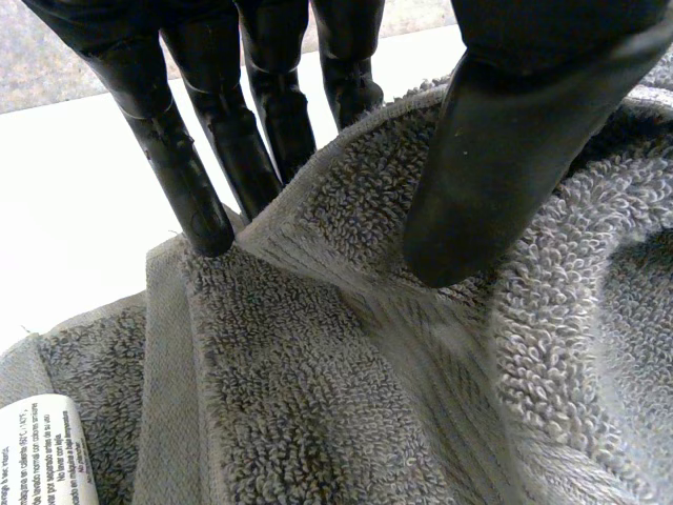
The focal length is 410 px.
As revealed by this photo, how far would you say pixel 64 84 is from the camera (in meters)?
0.525

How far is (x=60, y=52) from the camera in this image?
508 mm

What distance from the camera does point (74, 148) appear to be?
1.305ft

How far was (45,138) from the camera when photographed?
426 mm

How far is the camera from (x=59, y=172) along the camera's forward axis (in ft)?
1.170

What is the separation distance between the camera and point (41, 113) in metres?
0.498

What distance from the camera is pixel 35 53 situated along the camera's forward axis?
19.59 inches

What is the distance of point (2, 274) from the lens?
9.93 inches

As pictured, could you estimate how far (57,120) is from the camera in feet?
1.544
